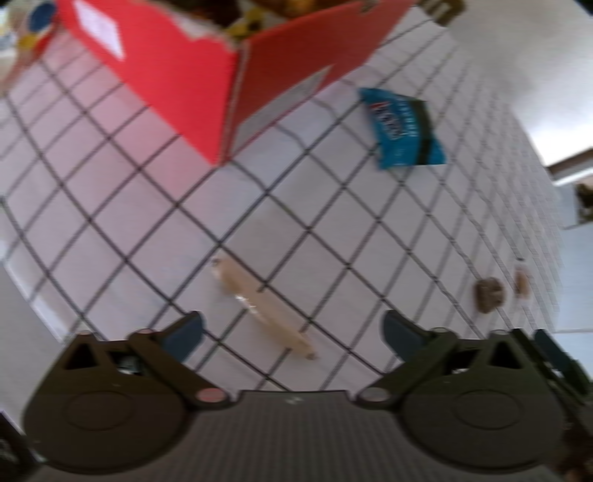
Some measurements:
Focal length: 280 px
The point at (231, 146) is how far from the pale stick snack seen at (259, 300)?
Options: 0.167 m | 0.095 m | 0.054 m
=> 0.095 m
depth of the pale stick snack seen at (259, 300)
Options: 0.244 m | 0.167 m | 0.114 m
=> 0.167 m
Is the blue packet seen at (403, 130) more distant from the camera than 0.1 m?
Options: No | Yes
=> Yes
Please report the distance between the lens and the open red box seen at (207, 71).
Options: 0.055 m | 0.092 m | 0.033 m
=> 0.092 m
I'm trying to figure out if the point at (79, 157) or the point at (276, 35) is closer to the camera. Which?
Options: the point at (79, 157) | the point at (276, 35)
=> the point at (276, 35)
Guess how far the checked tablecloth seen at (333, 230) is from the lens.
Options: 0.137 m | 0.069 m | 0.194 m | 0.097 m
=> 0.194 m
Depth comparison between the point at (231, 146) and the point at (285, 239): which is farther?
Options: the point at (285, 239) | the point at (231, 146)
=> the point at (285, 239)
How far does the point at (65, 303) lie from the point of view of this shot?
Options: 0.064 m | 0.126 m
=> 0.126 m
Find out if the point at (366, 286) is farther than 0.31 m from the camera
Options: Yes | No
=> No
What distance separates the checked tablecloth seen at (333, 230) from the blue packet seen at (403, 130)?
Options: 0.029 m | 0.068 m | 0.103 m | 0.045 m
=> 0.103 m
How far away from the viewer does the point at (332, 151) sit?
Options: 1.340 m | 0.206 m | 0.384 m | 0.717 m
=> 0.206 m
